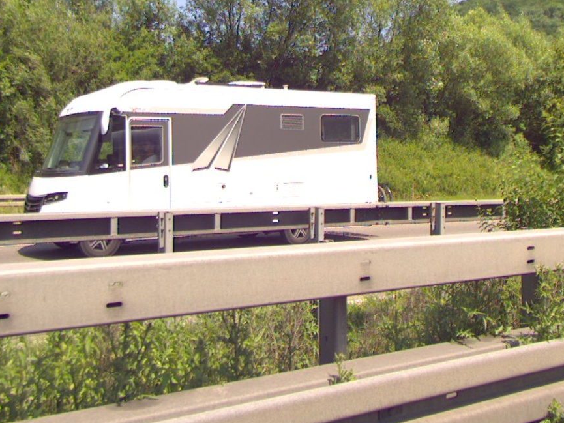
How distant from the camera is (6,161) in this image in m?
21.8

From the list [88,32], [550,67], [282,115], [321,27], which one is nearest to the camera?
[282,115]

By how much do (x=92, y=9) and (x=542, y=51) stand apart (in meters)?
29.1

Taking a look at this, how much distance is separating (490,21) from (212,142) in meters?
29.6

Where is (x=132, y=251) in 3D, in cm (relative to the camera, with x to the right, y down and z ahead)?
(-243, 62, 1027)

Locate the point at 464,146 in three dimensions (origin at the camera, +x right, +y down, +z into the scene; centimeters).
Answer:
(1071, -374, 3853)

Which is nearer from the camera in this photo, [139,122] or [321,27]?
[139,122]

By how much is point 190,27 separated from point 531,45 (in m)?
23.6

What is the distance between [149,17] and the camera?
99.5ft

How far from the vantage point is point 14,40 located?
22.3m

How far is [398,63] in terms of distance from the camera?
33.8 m

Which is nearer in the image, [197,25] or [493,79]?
[197,25]

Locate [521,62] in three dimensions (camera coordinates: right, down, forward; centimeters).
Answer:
(1400, -842, 3821)

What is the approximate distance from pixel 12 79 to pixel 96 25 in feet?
15.7

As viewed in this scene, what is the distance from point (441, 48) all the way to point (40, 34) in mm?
23370

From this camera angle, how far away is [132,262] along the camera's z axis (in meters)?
9.33

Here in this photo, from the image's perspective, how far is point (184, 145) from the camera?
13565mm

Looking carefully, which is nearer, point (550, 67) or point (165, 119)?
point (165, 119)

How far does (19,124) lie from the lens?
22818mm

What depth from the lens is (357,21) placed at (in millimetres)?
31560

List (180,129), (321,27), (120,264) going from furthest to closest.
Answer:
(321,27)
(180,129)
(120,264)

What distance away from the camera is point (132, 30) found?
28.4 m

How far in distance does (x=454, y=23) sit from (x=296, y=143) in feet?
89.3
